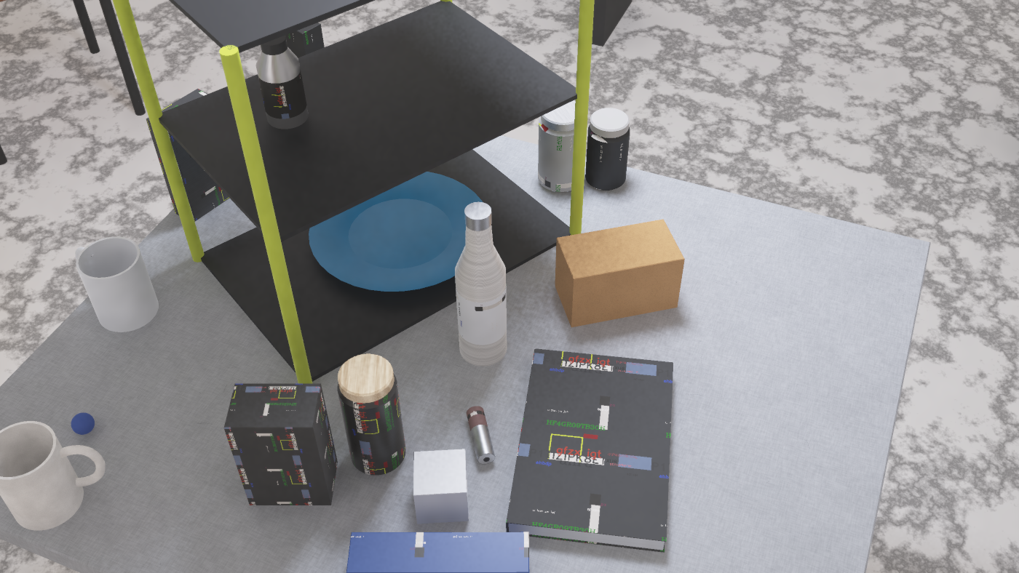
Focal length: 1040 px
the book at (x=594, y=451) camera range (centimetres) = 118.1
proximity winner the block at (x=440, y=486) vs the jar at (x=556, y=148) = block
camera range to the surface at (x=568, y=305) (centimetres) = 133.5
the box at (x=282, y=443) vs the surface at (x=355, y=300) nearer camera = box at (x=282, y=443)
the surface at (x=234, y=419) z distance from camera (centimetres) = 106.6
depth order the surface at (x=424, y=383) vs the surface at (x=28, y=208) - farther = surface at (x=28, y=208)
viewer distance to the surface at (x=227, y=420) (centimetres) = 106.4
